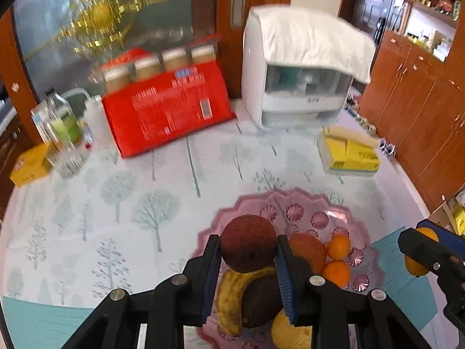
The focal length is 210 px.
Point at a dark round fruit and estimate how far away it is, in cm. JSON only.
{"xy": [248, 241], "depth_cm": 10.5}
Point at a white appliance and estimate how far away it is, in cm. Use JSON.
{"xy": [302, 61], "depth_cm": 32.4}
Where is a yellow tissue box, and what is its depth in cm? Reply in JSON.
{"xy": [342, 156], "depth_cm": 40.0}
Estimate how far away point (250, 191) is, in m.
0.40
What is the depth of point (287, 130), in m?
0.51
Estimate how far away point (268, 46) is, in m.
0.30
